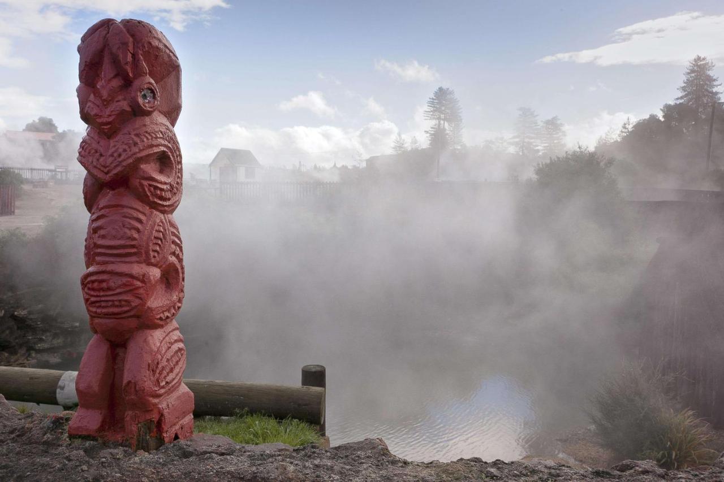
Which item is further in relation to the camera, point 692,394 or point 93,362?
point 692,394

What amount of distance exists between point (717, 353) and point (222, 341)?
9.95 m

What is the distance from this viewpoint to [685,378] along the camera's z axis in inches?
283

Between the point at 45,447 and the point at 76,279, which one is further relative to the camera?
the point at 76,279

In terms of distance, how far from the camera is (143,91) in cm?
263

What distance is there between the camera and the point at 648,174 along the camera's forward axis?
24.9 metres

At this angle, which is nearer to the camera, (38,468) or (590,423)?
(38,468)

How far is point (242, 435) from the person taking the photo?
359 centimetres

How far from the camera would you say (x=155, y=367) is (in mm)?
2580

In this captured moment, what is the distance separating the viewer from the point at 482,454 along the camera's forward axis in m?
6.60

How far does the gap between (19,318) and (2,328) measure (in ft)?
1.17

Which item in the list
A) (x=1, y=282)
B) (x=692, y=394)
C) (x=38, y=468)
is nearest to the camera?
(x=38, y=468)

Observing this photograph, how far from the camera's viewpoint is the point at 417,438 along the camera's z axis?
22.6ft

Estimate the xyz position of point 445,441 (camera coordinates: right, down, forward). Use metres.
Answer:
(1.19, 2.83, 6.84)

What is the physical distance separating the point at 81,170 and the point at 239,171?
850 cm

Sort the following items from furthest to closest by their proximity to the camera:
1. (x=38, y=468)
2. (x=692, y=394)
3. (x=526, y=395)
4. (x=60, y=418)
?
1. (x=526, y=395)
2. (x=692, y=394)
3. (x=60, y=418)
4. (x=38, y=468)

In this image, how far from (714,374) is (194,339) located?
1057 centimetres

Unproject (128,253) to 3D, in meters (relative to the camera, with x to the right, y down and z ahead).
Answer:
(-1.23, 0.07, 2.56)

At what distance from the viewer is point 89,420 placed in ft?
8.45

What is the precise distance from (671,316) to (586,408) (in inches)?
83.4

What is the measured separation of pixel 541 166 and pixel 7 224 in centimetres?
1771

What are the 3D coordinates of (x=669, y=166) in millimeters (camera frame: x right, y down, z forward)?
(15796, -3829, 24844)

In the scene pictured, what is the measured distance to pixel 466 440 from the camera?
273 inches
